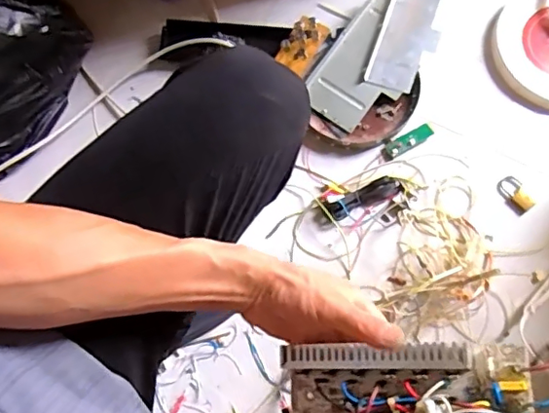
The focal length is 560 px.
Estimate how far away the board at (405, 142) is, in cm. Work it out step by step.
Opposite edges: (382, 156), (432, 129)
Actual size ~ 8.9 cm
Apparent size = sqrt((432 - 382)**2 + (156 - 129)**2) = 57 px
Depth = focal length * actual size / apparent size = 560 * 8.9 / 57 = 87.4 cm
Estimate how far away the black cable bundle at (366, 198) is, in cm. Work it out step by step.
Opposite edges: (321, 214), (400, 183)
Actual size ~ 13.0 cm
Apparent size = sqrt((400 - 321)**2 + (214 - 183)**2) = 85 px
Depth = focal length * actual size / apparent size = 560 * 13.0 / 85 = 85.6 cm
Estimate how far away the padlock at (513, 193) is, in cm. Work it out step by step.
Opposite edges: (501, 179), (528, 210)
Actual size ~ 6.4 cm
Apparent size = sqrt((528 - 501)**2 + (210 - 179)**2) = 41 px
Depth = focal length * actual size / apparent size = 560 * 6.4 / 41 = 87.4 cm
